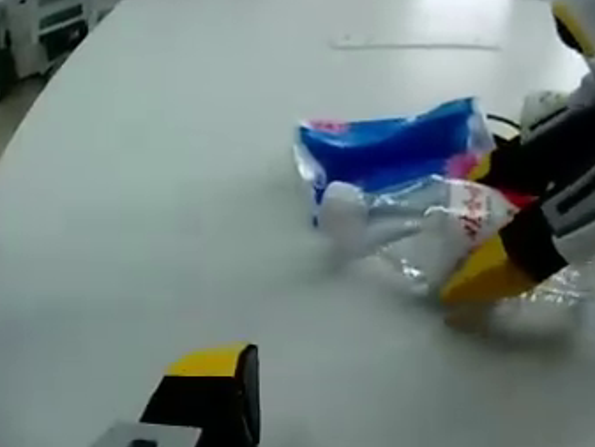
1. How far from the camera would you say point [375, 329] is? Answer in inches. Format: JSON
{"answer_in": 7.6}
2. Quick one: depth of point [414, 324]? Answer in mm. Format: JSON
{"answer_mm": 192}
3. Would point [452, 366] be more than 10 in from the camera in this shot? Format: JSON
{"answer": false}
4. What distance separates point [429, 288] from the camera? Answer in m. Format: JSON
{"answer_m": 0.204}
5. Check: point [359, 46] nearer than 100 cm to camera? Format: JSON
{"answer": true}
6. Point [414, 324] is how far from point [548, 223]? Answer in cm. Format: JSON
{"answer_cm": 9.4}
